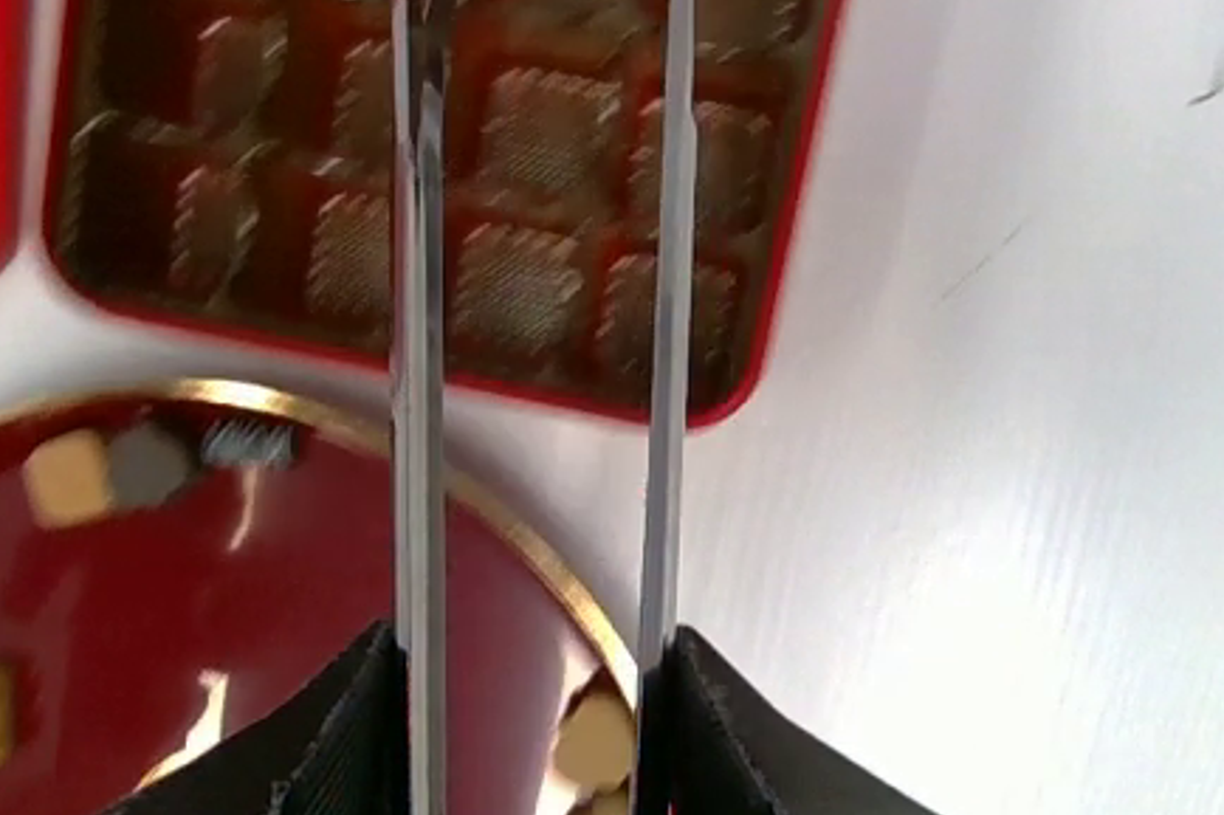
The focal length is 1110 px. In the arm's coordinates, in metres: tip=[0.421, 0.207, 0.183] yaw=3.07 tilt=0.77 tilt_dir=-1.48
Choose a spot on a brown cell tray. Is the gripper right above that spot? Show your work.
Brown cell tray: pixel (218, 204)
Spot straight below the gripper: (636, 511)
Offset right in the picture ~ -0.108 m
Offset up in the picture ~ 0.082 m
Picture right, in the arm's axes = (cos(yaw), sin(yaw)) = (cos(3.07), sin(3.07)) = (-0.997, 0.072)
Picture up, in the arm's axes = (-sin(yaw), cos(yaw)) = (-0.072, -0.997)
Move = offset right * picture right + offset up * picture up = -0.108 * (-0.997, 0.072) + 0.082 * (-0.072, -0.997) = (0.102, -0.090) m
Target = tip + move = (0.421, 0.207) + (0.102, -0.090) = (0.523, 0.117) m
Distance to move = sqrt(0.102**2 + (-0.090)**2) = 0.136 m
Lined up (within 0.02 m)? 0.136 >= 0.02, so no
